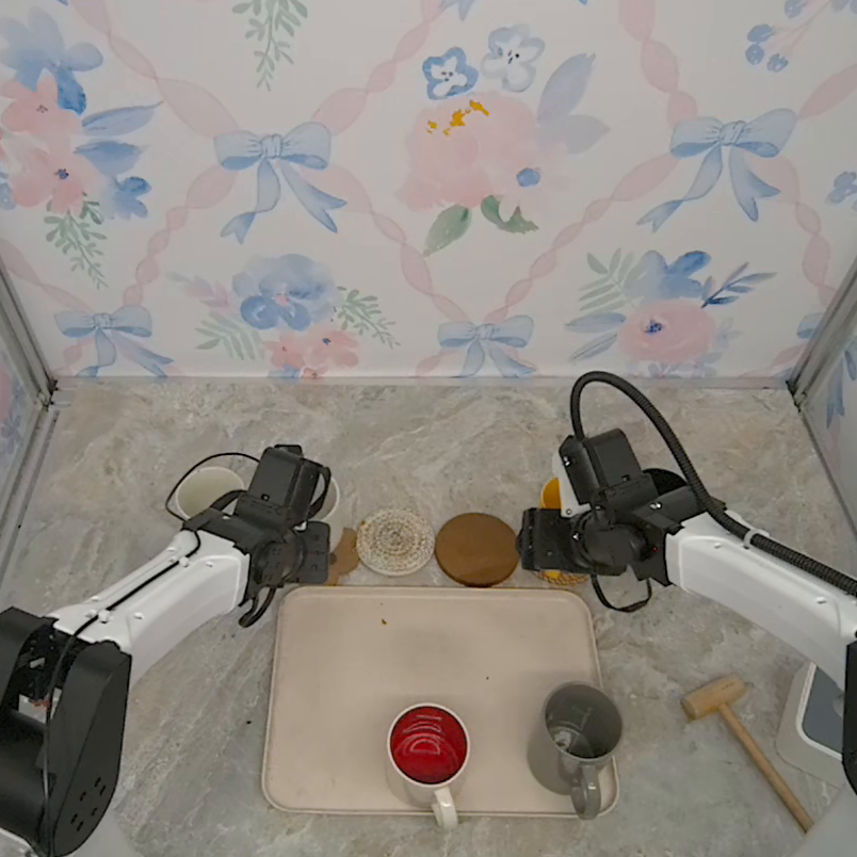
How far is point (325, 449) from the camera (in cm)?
114.9
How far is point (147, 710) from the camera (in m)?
0.904
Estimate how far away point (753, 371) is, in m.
1.263
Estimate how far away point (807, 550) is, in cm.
104.6
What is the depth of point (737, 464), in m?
1.139
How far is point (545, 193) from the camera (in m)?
1.027
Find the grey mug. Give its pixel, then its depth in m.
(575, 728), 0.874 m
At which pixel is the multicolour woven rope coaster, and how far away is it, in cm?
(392, 544), 103.7 cm
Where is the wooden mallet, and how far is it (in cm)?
(718, 694), 90.1 cm
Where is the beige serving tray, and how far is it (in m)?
(495, 656), 0.959 m
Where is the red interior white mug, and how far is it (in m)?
(429, 743), 0.863 m
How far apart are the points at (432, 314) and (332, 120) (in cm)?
32.0
